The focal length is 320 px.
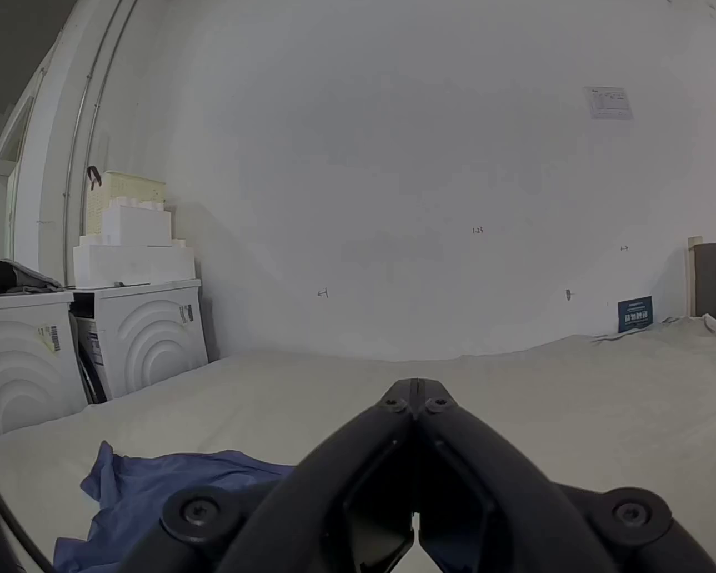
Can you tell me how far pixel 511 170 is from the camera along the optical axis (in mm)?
1032

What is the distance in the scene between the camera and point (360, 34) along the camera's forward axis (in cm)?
115.1

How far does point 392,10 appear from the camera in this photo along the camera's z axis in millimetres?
1091

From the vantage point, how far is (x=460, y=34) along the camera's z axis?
3.329ft

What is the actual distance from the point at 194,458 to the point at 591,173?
1.50 meters

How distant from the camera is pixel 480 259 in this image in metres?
1.10

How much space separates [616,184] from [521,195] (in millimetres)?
420

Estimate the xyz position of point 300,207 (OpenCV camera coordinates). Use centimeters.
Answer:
(-25.2, -33.0, 130.5)

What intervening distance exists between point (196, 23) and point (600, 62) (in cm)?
246.0

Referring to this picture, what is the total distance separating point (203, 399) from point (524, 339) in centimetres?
110.7

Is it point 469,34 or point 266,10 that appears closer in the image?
point 469,34

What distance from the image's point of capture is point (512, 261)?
1.06 meters

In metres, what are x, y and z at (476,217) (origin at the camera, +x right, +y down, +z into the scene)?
(0.437, -0.253, 1.091)

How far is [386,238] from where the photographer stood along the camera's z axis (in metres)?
1.20

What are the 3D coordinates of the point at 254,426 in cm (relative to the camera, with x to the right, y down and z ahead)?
(-25.2, 33.0, 68.6)

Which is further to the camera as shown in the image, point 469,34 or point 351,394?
point 469,34

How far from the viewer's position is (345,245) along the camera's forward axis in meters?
1.26

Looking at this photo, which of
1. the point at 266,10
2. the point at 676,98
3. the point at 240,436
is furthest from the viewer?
the point at 266,10

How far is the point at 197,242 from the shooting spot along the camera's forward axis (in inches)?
59.42

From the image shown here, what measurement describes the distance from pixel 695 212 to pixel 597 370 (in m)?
0.96

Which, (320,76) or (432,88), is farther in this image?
(320,76)

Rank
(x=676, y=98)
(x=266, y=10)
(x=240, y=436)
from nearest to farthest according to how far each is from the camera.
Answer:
(x=240, y=436) < (x=676, y=98) < (x=266, y=10)

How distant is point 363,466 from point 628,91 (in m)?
1.61
